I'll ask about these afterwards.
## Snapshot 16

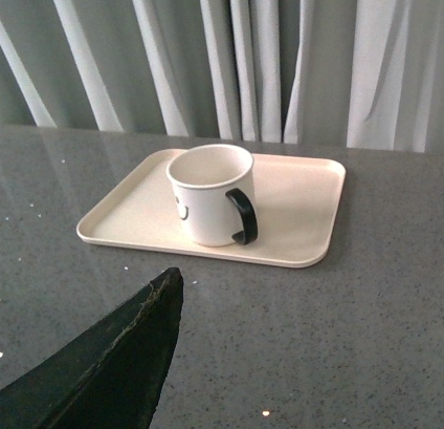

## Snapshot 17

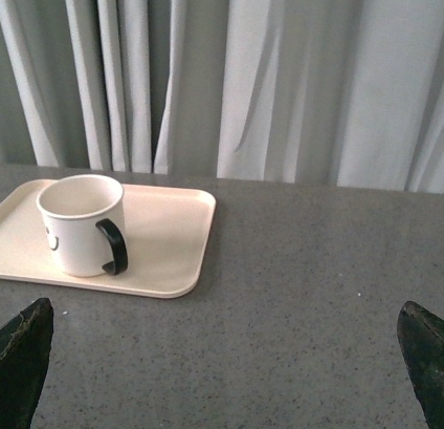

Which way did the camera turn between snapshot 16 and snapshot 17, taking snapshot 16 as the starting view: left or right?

right

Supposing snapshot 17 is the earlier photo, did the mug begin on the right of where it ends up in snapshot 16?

no

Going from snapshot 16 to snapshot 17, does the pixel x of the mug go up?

no

